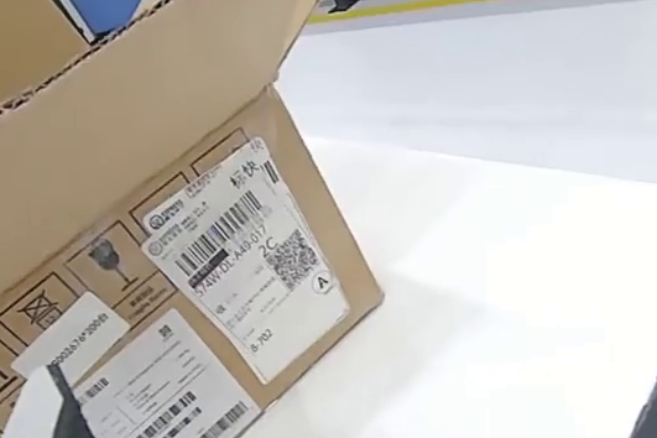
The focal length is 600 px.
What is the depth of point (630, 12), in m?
1.892
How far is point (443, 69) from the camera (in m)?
2.122
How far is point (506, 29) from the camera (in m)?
2.173
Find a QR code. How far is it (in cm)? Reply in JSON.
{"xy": [288, 257], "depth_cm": 33.9}
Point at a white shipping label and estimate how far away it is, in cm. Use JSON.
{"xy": [234, 239], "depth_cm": 31.4}
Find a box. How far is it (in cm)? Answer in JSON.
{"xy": [162, 144], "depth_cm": 26.1}
